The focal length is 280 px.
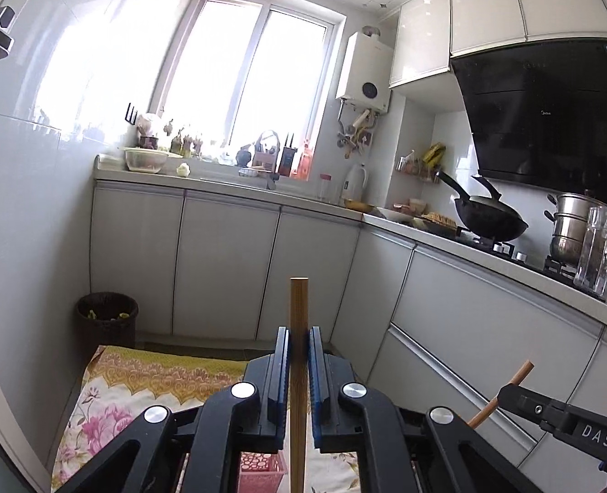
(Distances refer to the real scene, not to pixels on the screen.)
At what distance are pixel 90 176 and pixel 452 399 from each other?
1482 millimetres

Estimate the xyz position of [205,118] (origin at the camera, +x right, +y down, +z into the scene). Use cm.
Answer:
(-61.2, -81.6, 157.1)

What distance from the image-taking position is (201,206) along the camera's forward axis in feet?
3.482

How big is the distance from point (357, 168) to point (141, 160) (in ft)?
4.141

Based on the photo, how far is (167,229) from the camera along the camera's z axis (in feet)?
3.386

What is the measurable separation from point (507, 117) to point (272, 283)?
4.332ft

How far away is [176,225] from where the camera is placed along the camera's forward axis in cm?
104.2

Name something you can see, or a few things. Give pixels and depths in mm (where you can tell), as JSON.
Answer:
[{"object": "wooden chopstick", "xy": [298, 315], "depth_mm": 117}, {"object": "pink mesh holder", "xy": [260, 472]}]

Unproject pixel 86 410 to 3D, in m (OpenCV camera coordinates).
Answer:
(-0.451, 0.328, 0.374)

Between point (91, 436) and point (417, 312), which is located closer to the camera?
point (91, 436)

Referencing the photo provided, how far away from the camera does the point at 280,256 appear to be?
1231 mm

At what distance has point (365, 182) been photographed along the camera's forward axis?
5.718 feet

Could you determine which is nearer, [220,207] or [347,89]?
[220,207]

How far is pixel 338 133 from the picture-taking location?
1733mm

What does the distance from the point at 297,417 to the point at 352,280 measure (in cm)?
124.7

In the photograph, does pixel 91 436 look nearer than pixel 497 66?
Yes

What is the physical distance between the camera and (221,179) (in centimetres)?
155.4

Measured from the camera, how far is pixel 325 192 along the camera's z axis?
176.7 cm
